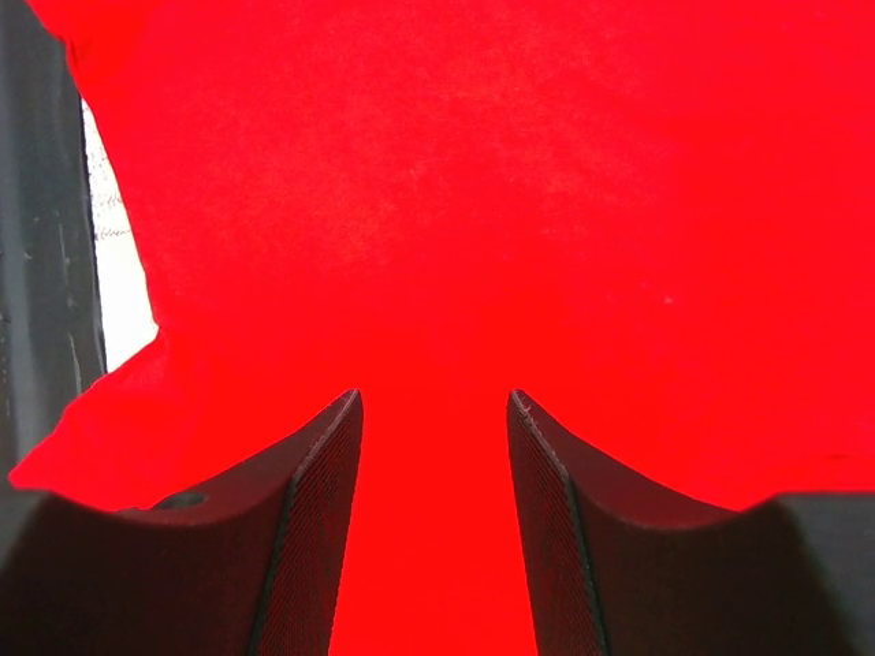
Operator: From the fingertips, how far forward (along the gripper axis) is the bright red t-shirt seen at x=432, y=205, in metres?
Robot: approx. 0.119 metres
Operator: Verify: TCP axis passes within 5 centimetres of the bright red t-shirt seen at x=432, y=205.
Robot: yes
